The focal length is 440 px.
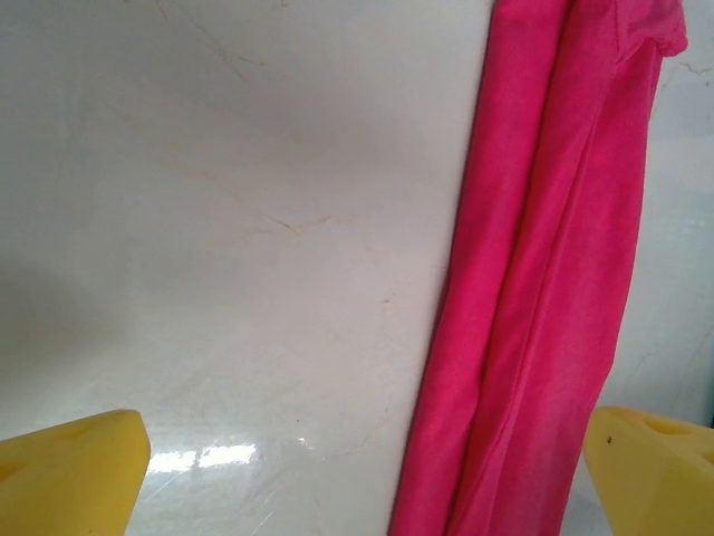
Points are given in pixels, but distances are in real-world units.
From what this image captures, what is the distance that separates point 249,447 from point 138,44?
4.70 inches

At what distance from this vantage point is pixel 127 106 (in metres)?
0.11

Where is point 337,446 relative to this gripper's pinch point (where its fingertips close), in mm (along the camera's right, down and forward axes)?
(-9, 32, 70)

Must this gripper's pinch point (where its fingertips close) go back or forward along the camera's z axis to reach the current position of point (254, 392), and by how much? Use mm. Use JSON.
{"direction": "forward", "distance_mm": 46}

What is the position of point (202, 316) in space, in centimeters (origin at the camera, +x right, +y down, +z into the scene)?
(-4.5, 1.4, 12.6)

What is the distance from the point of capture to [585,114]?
20.0cm

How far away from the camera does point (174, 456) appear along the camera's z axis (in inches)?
4.99

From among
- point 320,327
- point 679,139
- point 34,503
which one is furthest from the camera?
point 679,139

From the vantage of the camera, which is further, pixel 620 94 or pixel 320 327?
pixel 620 94

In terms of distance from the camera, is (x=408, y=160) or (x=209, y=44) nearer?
(x=209, y=44)

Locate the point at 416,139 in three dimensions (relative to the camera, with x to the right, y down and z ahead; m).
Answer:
(0.022, -0.048, 0.164)

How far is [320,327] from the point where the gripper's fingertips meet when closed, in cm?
6.1

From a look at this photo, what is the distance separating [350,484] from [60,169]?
14.4cm

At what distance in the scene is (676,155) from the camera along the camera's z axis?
0.31 m

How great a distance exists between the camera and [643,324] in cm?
31.9

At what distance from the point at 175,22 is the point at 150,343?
8.4 centimetres

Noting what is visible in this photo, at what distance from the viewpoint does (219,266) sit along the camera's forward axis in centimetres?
12.6

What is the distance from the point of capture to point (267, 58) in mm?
126

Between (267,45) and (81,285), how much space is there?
0.08m

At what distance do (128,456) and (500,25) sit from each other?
0.20 m

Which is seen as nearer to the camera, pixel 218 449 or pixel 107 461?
pixel 107 461

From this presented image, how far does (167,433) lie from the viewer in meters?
0.12

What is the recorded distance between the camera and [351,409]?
16.5cm

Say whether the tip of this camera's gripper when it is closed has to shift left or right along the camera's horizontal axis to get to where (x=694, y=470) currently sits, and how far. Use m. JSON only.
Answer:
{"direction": "right", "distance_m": 0.049}

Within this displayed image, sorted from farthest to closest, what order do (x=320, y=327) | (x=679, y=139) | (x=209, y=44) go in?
(x=679, y=139)
(x=320, y=327)
(x=209, y=44)

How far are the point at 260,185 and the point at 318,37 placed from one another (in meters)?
0.05

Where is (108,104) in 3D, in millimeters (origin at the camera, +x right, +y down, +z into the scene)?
(-60, -39, 104)
